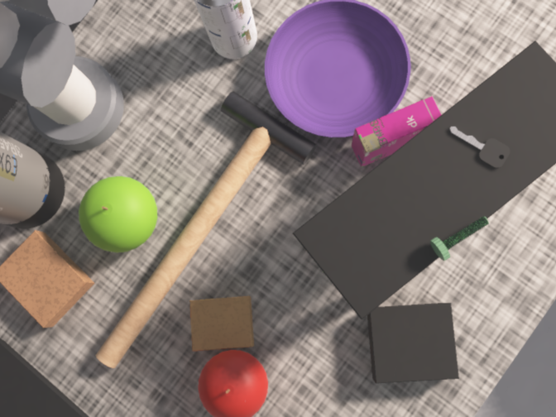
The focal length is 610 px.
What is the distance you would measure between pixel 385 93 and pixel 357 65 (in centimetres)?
4.7

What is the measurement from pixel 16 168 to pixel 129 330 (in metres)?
0.20

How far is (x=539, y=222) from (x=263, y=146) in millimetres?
304

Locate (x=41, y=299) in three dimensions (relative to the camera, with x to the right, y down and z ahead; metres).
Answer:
(-0.251, 0.097, 0.642)

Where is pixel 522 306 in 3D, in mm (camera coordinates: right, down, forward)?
(255, 102, 635)

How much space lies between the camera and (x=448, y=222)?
49.3 cm

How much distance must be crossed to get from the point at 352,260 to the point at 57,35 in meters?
0.32

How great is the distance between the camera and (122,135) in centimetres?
69.1

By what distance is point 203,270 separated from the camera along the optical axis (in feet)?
2.17

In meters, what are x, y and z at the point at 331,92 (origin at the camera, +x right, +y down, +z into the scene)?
(0.060, -0.130, 0.679)

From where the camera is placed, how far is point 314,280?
2.142ft

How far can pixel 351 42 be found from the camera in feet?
2.25

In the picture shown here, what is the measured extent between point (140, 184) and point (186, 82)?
141 mm

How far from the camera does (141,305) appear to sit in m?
0.64

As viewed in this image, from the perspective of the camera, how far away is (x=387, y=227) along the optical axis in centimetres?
49.6

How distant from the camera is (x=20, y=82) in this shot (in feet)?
1.64

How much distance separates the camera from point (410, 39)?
0.69 meters

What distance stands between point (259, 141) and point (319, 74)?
10.7 centimetres
